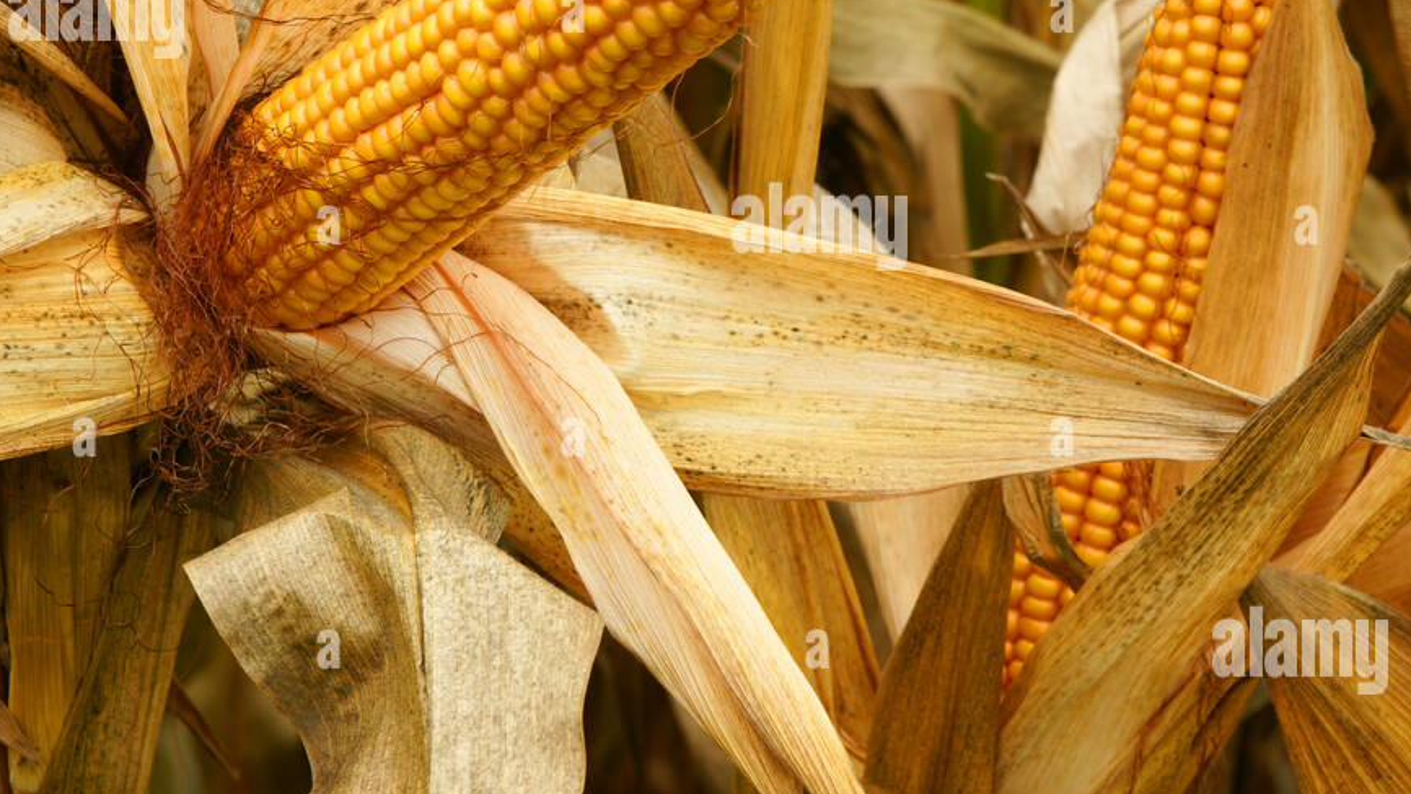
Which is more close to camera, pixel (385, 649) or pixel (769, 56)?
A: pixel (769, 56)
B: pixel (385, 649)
B: pixel (385, 649)
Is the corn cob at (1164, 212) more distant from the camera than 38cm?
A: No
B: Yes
B: Yes
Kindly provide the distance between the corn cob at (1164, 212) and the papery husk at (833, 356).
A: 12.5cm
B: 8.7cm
B: 8.7cm
